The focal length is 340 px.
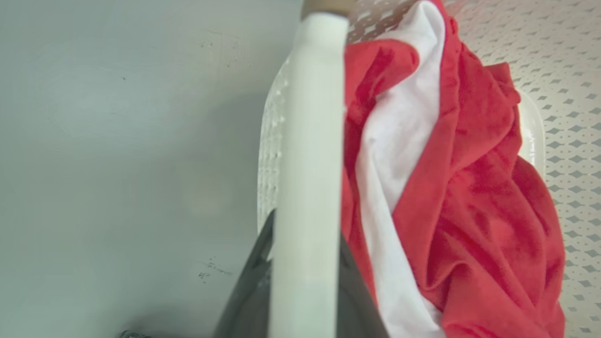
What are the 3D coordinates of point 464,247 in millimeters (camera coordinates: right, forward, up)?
(71, 144, -34)

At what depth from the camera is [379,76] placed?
14.0 centimetres

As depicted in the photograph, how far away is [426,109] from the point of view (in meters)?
0.151

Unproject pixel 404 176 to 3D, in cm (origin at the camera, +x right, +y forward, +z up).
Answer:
(4.3, 14.3, -0.3)

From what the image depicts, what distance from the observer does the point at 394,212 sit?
14.0 centimetres

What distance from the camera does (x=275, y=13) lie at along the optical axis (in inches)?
13.54

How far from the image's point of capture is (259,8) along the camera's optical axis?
34.0 centimetres

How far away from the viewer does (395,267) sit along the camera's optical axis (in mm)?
131

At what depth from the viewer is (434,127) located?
0.151 m

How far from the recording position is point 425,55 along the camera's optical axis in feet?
0.494

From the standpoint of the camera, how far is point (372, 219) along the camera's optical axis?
13.3 cm
